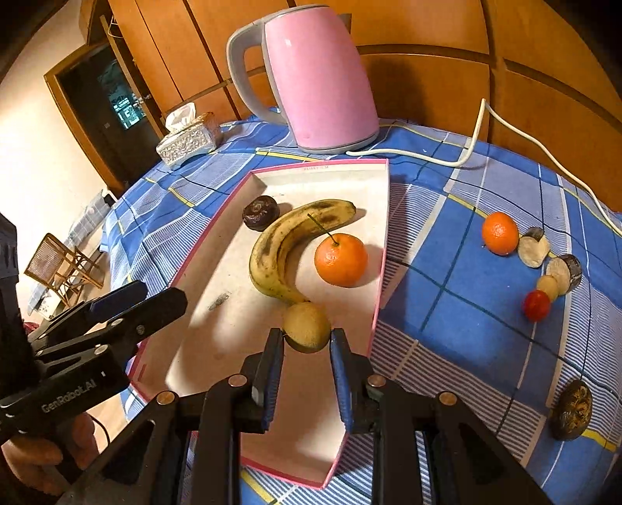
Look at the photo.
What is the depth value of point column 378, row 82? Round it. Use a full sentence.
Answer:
The camera sees point column 378, row 82 at a depth of 13in.
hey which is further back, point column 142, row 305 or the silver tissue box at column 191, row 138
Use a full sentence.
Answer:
Measured from the camera, the farther of point column 142, row 305 and the silver tissue box at column 191, row 138 is the silver tissue box at column 191, row 138.
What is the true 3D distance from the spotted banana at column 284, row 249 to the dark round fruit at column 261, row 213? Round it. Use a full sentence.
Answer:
Going straight from the spotted banana at column 284, row 249 to the dark round fruit at column 261, row 213 covers 2in.
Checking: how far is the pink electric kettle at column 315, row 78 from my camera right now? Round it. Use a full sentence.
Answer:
The pink electric kettle at column 315, row 78 sits 9in from the camera.
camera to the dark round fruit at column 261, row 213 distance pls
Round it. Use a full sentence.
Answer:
The picture puts the dark round fruit at column 261, row 213 at a depth of 10in.
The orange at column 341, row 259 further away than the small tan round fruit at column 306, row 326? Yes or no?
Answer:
Yes.
